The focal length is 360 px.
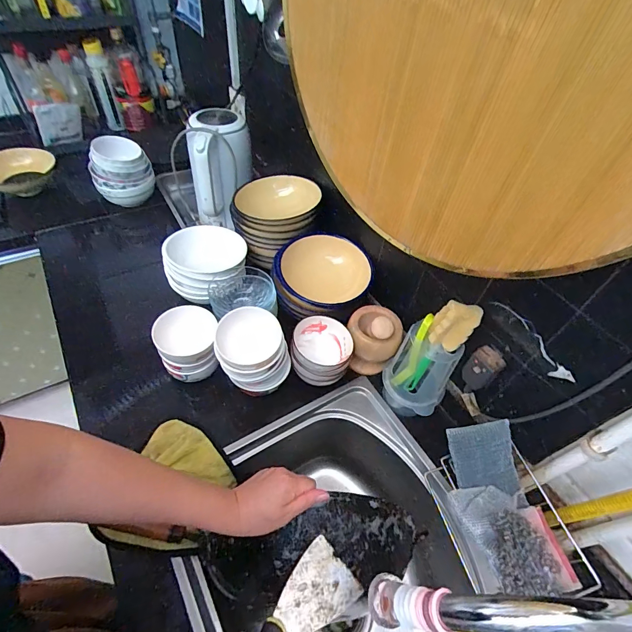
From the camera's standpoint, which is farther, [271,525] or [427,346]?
[427,346]

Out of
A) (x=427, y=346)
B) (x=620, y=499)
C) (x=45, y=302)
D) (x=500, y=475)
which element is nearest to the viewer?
(x=620, y=499)

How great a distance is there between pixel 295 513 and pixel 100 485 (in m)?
0.216

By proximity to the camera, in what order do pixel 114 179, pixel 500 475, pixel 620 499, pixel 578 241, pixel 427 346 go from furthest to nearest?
pixel 114 179
pixel 427 346
pixel 500 475
pixel 620 499
pixel 578 241

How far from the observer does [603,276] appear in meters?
0.407

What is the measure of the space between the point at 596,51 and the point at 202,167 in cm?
70.4

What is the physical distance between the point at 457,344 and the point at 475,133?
12.36 inches

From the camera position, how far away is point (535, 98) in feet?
0.967

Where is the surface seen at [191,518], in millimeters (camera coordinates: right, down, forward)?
(-133, 217, 391)

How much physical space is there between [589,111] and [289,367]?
522 millimetres

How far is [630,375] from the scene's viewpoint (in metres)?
0.407

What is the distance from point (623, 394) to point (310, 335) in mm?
457

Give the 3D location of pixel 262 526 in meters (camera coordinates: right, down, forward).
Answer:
(-0.061, 0.242, 0.419)

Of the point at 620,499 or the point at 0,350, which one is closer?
the point at 620,499

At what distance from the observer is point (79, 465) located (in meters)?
0.332

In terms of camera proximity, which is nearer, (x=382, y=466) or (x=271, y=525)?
(x=271, y=525)

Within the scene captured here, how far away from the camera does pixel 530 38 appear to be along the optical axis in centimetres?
27.5

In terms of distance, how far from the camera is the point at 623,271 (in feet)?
1.277

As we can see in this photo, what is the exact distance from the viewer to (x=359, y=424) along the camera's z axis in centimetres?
66.4

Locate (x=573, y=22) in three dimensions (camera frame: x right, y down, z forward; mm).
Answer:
(180, -205, 255)

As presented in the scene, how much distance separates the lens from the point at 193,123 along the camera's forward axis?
790 millimetres

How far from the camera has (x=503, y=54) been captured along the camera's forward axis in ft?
0.956

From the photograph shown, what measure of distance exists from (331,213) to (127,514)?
60.9 cm
